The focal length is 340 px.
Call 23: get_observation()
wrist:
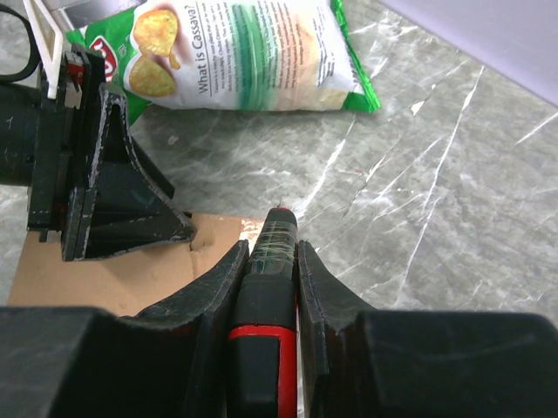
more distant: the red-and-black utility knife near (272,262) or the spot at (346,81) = The spot at (346,81)
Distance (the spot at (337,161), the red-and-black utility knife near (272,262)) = 232 millimeters
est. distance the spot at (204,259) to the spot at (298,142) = 157 millimeters
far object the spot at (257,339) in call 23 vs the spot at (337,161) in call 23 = The spot at (337,161) in call 23
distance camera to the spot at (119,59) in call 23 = 257 millimeters
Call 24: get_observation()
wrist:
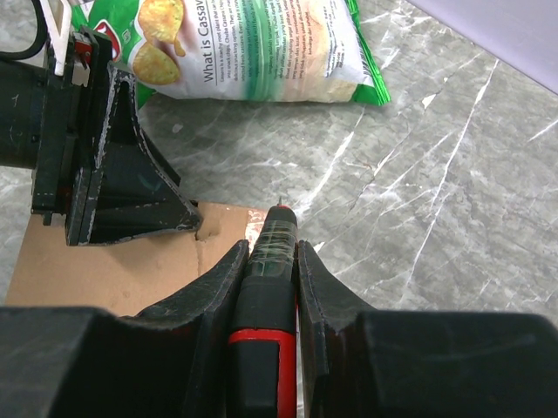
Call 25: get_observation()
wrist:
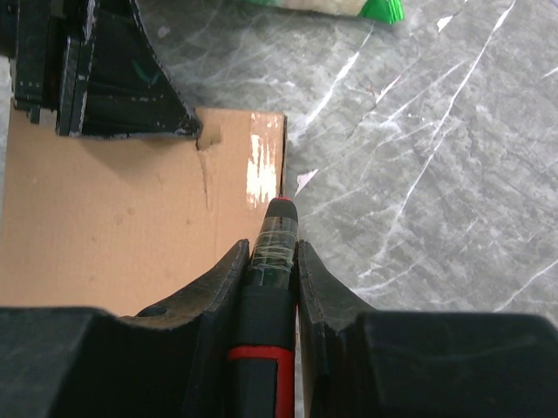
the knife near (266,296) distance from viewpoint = 109 millimeters
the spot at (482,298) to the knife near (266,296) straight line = 275 millimeters
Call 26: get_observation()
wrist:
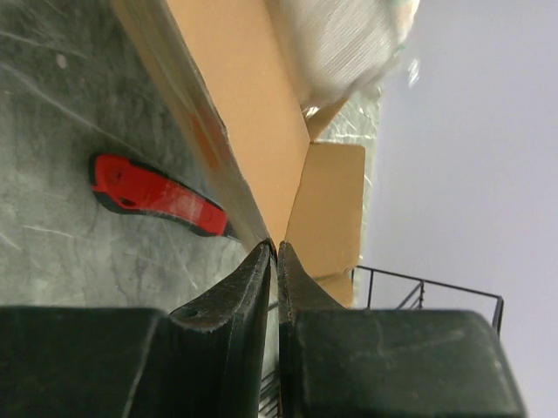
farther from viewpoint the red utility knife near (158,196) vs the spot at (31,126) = The red utility knife near (158,196)
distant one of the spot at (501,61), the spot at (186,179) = The spot at (501,61)
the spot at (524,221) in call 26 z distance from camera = 554 millimeters
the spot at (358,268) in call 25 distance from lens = 300 millimeters
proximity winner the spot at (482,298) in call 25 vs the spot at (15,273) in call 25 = The spot at (15,273) in call 25
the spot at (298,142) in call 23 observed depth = 345 millimeters
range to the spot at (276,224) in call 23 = 156 millimeters
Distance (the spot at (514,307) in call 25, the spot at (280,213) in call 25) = 270 millimeters
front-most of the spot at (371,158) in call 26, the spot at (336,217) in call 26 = The spot at (336,217) in call 26
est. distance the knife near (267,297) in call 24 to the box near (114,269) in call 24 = 180 millimeters
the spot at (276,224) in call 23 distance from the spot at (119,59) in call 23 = 198 millimeters
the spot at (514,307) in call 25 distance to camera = 309 millimeters
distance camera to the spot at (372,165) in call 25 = 304 millimeters
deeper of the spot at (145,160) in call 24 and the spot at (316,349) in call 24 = The spot at (145,160) in call 24
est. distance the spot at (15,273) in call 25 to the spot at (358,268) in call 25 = 251 millimeters
